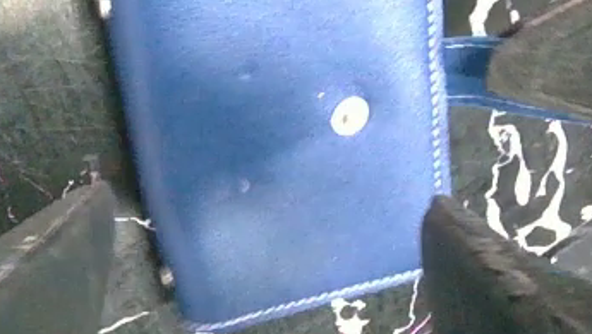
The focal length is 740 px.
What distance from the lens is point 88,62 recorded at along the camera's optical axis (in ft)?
0.554

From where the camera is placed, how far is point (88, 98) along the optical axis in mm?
172

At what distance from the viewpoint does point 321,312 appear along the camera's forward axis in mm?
238

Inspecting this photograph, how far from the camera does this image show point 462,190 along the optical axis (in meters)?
0.250

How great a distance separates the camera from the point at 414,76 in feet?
0.586

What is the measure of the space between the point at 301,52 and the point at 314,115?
0.64 inches

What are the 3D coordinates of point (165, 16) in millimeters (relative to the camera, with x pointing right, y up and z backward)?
(-28, 32, -155)

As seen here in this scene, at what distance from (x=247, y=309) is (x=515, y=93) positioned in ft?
0.286

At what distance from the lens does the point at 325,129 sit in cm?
17.6

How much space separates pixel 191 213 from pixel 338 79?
0.155 ft

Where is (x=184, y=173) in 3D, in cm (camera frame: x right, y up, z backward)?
(-2.6, -0.1, -17.3)

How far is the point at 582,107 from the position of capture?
7.04 inches

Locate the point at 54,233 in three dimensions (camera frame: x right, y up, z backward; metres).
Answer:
(-0.038, -0.010, -0.116)

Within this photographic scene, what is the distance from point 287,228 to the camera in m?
0.186

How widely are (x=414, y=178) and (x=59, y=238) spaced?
100 millimetres

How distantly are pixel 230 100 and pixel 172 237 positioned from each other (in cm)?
3.9

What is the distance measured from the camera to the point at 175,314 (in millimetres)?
209
